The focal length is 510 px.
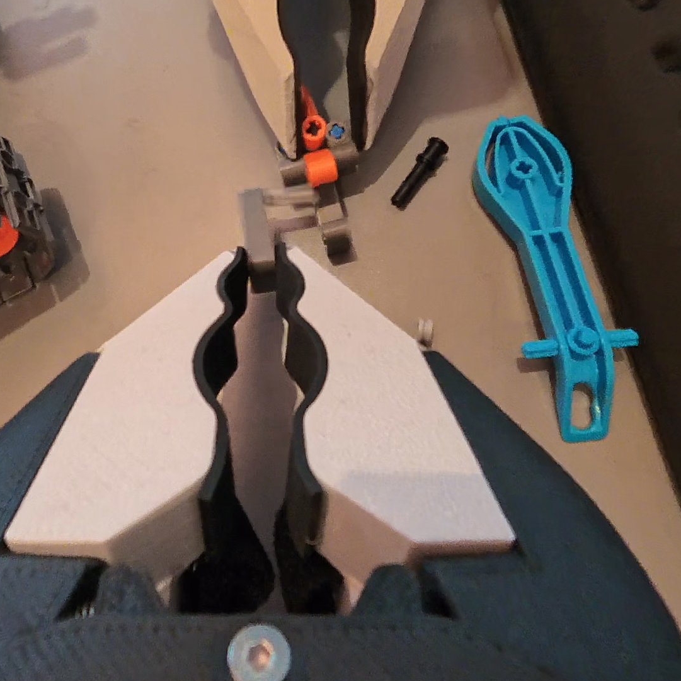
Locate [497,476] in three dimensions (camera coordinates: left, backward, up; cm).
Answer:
(-2.1, -7.7, -1.9)

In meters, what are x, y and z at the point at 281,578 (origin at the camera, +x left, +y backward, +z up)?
(0.019, -0.147, -0.067)

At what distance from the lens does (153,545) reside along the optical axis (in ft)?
0.212

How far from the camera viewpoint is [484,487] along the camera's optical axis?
0.075 m

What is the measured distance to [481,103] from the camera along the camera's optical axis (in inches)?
6.84

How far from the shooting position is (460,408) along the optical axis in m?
0.087

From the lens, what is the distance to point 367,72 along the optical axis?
135mm

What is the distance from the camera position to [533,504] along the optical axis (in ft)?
0.244

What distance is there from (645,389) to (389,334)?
0.089 m

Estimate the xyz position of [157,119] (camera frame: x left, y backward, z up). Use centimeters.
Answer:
(6.9, -17.5, 8.3)

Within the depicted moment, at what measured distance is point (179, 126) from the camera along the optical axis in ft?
0.571

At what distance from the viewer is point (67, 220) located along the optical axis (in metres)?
0.168

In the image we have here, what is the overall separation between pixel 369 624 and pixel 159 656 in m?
0.021

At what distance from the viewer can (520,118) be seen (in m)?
0.163
